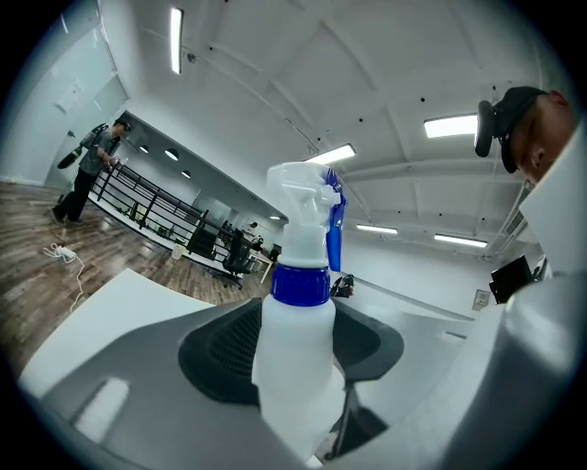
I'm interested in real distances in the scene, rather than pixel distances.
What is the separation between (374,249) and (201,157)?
569.4 cm

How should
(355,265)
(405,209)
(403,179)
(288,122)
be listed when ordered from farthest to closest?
1. (355,265)
2. (405,209)
3. (403,179)
4. (288,122)

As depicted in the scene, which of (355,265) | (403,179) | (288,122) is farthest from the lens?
(355,265)

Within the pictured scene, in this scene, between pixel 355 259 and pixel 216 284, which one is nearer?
pixel 216 284

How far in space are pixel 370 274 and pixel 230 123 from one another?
5.883 metres

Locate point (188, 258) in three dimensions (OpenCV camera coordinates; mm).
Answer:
(-2295, 574, 2610)

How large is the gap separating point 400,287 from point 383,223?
200.0cm

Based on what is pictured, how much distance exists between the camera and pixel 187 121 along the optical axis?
83.59 inches

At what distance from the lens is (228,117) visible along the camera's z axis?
248.7 cm

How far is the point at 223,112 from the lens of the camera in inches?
93.95

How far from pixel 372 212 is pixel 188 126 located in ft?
17.409

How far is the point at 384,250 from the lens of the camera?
4098 mm

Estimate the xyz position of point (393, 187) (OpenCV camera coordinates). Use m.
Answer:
(2.224, -0.991, 2.581)

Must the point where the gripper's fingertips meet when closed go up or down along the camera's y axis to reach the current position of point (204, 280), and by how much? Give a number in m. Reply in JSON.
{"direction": "down", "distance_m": 0.828}

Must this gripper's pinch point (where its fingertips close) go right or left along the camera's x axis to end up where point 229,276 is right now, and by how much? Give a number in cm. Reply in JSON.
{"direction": "left", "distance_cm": 147.6}

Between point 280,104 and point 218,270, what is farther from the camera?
point 218,270

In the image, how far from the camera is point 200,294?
1.748 m

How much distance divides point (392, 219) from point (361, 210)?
36.96 inches

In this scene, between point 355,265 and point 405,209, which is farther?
point 355,265

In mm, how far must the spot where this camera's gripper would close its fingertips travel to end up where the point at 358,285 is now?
5071

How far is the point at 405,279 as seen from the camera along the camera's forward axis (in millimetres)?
3301

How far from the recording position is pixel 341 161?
2.847 m

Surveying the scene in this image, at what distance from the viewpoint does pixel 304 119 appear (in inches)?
90.33

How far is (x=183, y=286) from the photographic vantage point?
1.645m

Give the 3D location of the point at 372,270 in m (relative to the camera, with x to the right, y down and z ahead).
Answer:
(2.681, 1.263, 4.140)

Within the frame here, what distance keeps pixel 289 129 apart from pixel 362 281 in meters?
4.871

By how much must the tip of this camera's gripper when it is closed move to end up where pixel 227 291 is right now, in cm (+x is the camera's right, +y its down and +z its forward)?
(-122.7, 104.9, 221.6)
